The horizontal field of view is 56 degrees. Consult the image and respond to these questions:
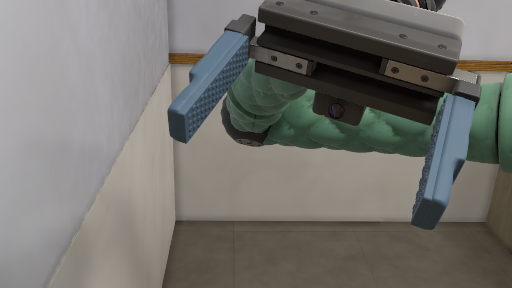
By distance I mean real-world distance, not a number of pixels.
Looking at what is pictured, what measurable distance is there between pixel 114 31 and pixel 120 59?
0.09 m

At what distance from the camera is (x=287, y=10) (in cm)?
27.2

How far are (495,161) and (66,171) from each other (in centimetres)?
66.0

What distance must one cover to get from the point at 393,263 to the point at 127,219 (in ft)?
4.45

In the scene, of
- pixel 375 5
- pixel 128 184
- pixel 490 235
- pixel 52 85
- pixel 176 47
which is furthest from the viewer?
pixel 490 235

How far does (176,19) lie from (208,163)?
2.264ft

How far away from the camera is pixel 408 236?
2392 mm

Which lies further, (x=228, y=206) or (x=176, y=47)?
(x=228, y=206)

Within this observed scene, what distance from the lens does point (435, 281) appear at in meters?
2.07

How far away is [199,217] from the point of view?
245.4cm

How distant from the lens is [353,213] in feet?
8.16

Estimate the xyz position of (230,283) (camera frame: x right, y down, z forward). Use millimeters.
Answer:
(-106, 579, 2010)

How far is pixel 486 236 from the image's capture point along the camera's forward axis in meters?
2.42

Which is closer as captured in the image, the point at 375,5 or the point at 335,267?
the point at 375,5

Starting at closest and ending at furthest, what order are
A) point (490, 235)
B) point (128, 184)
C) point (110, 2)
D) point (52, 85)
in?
point (52, 85), point (110, 2), point (128, 184), point (490, 235)

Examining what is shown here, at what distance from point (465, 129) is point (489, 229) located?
252.6 centimetres

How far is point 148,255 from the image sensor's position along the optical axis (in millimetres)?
1631

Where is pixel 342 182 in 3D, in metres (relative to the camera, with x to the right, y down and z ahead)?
(0.431, 0.192, 2.418)

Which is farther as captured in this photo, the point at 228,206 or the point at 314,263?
the point at 228,206

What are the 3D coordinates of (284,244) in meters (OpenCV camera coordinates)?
(0.135, 0.475, 2.291)

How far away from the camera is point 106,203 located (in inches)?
41.67

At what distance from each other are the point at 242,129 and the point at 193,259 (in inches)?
58.79

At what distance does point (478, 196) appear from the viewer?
2.48m
